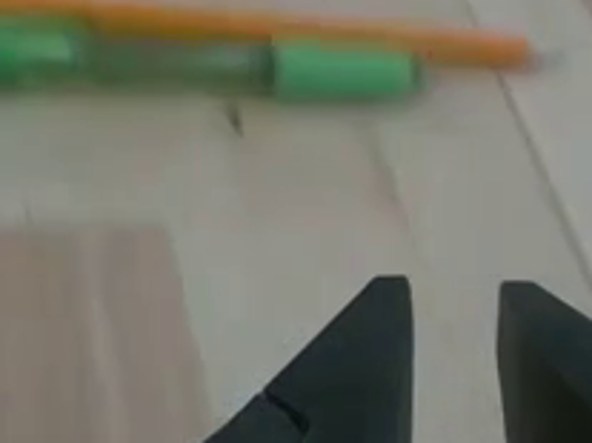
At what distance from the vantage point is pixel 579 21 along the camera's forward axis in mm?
264

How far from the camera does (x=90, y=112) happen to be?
18.6 centimetres

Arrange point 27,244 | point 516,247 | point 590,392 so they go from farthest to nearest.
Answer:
point 516,247
point 27,244
point 590,392

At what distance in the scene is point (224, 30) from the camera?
0.203 metres

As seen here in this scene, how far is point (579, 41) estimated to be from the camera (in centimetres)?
25.9

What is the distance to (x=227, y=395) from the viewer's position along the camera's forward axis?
0.163 m

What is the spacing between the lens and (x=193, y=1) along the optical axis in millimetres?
214

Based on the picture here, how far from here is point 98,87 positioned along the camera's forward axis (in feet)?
0.624

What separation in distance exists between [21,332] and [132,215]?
0.102ft

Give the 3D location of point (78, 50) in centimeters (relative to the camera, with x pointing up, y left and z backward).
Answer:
(3.4, 4.2, -18.5)

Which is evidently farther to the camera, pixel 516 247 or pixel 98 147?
pixel 516 247

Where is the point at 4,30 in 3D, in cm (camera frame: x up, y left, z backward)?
(3.7, 5.5, -18.0)

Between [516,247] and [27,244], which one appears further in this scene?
[516,247]

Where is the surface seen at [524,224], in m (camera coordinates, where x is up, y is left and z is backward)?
(0.000, -0.052, -0.210)

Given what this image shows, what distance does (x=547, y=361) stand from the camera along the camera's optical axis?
0.084 meters

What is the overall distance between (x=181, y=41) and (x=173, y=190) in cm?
3.7

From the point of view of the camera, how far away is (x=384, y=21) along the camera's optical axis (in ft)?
0.765

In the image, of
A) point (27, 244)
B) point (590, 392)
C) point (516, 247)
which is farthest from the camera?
point (516, 247)

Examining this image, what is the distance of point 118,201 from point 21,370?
0.123ft

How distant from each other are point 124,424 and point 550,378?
0.291ft

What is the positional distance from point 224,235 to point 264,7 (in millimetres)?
68
